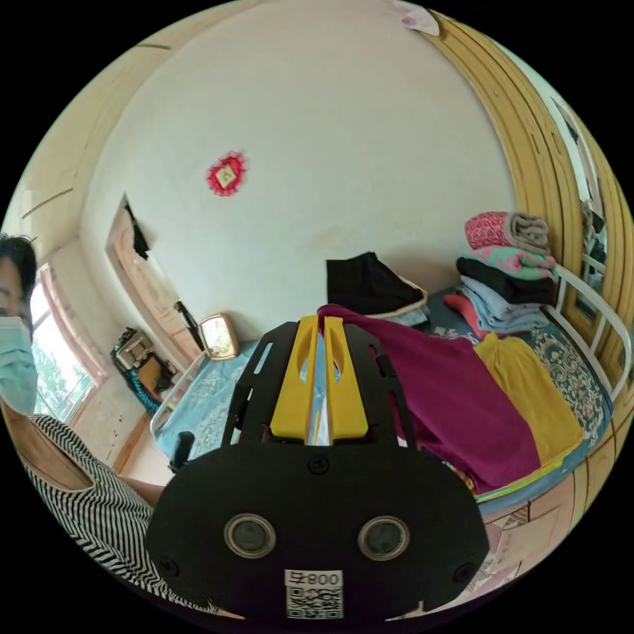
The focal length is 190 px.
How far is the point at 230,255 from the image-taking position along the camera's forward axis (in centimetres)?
120.2

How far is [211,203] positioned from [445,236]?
168.3cm

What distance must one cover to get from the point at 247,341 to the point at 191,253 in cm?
88.6

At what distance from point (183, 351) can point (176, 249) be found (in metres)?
1.552

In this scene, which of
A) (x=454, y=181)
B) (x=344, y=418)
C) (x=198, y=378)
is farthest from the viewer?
(x=198, y=378)

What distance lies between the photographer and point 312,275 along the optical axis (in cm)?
123.1

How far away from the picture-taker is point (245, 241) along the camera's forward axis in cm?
114.4

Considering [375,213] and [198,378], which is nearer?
[375,213]

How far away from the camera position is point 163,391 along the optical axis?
6.784ft

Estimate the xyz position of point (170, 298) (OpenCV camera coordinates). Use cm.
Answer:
(-158.4, -26.8, 159.7)

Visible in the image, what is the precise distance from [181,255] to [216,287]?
449 mm

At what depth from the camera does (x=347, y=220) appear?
3.575 ft

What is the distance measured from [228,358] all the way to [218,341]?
0.664ft

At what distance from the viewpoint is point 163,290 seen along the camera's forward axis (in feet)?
5.120

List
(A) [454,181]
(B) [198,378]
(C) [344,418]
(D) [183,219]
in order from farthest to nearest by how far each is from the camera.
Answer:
(B) [198,378]
(D) [183,219]
(A) [454,181]
(C) [344,418]

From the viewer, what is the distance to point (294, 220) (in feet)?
3.506

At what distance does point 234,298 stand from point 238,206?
69.8cm

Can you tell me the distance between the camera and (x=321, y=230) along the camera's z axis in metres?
1.102

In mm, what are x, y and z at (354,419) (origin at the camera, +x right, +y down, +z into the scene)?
(13, 36, 63)

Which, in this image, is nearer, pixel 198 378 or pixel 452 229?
pixel 452 229

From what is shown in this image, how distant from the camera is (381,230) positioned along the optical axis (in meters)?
1.118

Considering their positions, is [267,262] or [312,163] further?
[267,262]

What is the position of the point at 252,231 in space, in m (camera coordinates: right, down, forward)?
(-0.446, -0.618, 1.109)
